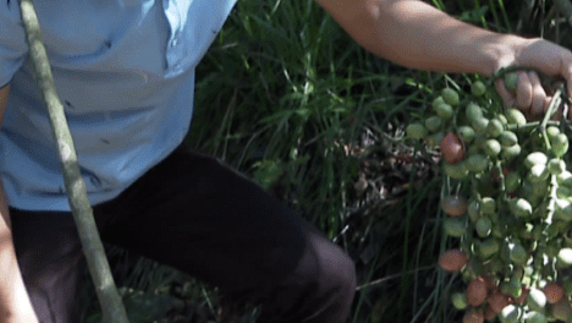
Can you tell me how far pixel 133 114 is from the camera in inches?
82.3

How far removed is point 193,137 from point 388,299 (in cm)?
61

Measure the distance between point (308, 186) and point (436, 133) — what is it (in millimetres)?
996

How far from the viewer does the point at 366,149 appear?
2.66m

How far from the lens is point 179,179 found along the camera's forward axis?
2.20 meters

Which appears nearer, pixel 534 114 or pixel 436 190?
pixel 534 114

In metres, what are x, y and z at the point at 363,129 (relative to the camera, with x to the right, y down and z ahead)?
(0.17, -0.07, 2.70)

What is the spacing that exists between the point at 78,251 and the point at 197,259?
21 cm

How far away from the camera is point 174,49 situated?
2.00m

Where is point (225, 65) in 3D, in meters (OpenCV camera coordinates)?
(-0.14, -0.22, 2.84)

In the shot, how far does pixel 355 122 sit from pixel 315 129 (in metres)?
0.11

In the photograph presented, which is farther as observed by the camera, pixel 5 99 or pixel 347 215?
pixel 347 215

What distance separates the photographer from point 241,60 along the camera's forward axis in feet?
9.29

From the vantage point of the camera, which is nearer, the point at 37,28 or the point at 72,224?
the point at 37,28

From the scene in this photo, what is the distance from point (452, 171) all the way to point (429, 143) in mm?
183

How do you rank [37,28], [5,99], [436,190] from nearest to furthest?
[37,28], [5,99], [436,190]

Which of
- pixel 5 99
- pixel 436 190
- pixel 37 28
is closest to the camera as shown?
pixel 37 28

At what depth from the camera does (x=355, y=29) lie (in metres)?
2.15

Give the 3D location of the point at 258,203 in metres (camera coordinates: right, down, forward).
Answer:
(-0.05, 0.07, 2.18)

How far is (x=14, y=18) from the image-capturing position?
1.78m

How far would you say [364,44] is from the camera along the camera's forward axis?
2155 mm

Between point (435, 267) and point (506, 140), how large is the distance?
0.95 metres

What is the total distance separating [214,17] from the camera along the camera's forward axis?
6.78ft
